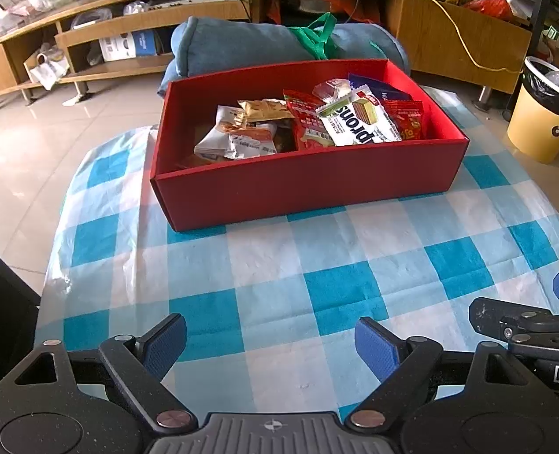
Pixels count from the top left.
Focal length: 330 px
blue-checked tablecloth (x, y) = (318, 283)
rolled blue cushion pixel = (274, 46)
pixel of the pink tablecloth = Not found.
distance from camera to the spot at pixel (18, 134) = 96.6 cm.
distance camera to the spot at pixel (206, 79) = 35.9 cm.
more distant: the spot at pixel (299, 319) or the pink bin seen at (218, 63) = Not in this picture.
red box pixel = (309, 186)
